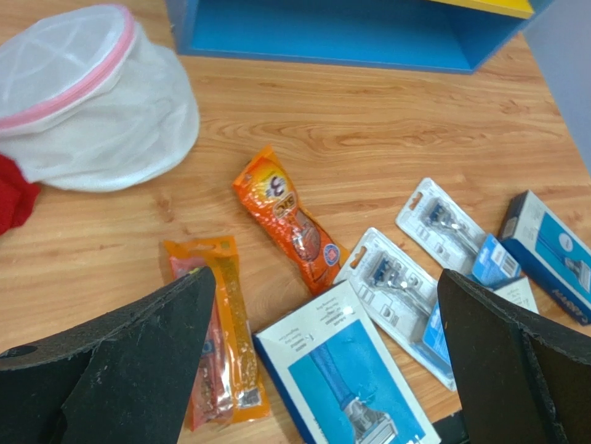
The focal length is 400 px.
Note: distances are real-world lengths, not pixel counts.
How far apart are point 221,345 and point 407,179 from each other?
33.7 centimetres

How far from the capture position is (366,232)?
48.9cm

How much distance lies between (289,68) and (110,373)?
0.52 m

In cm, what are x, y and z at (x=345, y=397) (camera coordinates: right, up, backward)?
(4.8, -16.7, -37.6)

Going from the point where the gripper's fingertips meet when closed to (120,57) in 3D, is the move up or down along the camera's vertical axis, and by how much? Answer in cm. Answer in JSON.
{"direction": "up", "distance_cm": 15.7}

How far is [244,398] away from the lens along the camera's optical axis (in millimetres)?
357

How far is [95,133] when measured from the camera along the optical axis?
1.144ft

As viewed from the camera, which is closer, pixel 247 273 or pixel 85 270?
pixel 85 270

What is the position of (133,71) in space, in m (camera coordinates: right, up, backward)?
(-0.138, 0.129, -0.355)

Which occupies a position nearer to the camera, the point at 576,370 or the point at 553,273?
the point at 576,370

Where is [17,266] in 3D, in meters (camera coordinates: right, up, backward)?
(-0.232, -0.038, -0.351)

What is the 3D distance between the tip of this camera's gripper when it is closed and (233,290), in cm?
24.8

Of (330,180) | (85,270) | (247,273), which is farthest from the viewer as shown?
(330,180)

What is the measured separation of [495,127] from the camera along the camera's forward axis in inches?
26.29

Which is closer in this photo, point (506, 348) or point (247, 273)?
point (506, 348)

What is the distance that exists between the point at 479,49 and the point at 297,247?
52.3 cm

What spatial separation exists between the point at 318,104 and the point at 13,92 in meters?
0.33

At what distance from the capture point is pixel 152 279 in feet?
1.26

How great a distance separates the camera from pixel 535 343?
0.249 feet

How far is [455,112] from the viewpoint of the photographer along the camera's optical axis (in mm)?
642

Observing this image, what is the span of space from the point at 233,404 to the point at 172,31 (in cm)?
42.2

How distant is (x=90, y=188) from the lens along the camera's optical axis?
36.6 cm

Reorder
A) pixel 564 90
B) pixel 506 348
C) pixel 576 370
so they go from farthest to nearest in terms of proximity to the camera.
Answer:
pixel 564 90 → pixel 506 348 → pixel 576 370

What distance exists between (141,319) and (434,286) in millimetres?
457

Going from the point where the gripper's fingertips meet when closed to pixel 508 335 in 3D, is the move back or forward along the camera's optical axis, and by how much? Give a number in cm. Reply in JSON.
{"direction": "back", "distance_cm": 6.2}

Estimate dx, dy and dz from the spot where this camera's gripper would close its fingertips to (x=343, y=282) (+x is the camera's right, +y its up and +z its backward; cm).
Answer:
(3.9, -4.2, -26.3)

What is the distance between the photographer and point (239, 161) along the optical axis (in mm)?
463
